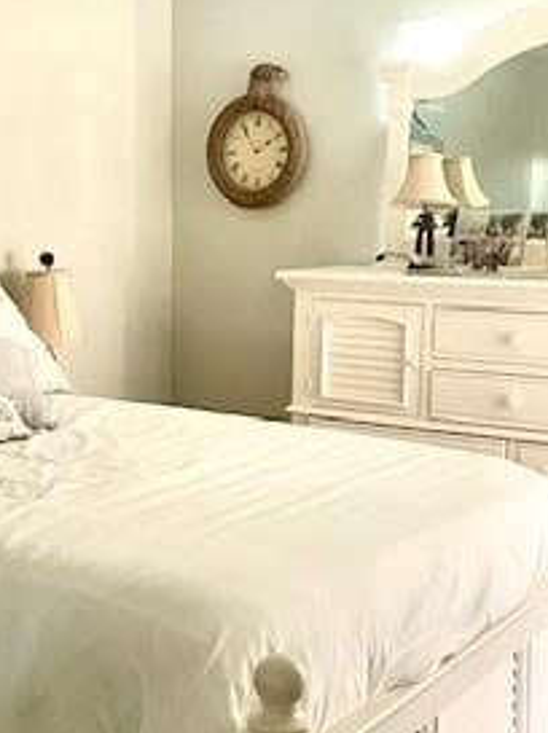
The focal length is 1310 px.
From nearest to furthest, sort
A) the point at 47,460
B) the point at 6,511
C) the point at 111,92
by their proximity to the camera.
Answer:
the point at 6,511 < the point at 47,460 < the point at 111,92

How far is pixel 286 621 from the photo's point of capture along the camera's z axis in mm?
1975

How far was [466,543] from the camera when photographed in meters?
2.47

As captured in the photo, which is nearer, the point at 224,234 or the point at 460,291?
the point at 460,291

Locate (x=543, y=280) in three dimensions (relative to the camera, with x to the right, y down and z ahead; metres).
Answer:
(0.82, -0.26, 4.04)

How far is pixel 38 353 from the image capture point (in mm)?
3623

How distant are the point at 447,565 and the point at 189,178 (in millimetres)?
3080

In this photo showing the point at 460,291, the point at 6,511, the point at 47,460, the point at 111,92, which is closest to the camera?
the point at 6,511

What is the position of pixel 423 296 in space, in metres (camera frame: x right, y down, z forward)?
(0.46, -0.22, 4.15)

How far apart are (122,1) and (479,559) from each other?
10.3 feet

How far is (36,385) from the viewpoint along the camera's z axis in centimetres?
338

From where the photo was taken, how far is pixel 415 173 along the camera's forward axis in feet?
14.4

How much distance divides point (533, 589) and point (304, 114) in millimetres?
2610

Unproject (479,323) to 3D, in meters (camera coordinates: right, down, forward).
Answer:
(0.63, -0.13, 4.06)

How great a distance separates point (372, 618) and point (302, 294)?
234 centimetres

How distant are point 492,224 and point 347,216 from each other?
60cm

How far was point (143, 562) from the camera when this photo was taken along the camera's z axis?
212cm

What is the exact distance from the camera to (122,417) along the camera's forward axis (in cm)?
341

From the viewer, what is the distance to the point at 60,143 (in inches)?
184

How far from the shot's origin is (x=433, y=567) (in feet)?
7.70

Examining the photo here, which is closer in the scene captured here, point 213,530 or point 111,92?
point 213,530

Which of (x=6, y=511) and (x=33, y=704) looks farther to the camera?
(x=6, y=511)

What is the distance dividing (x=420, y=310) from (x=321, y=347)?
0.38 metres
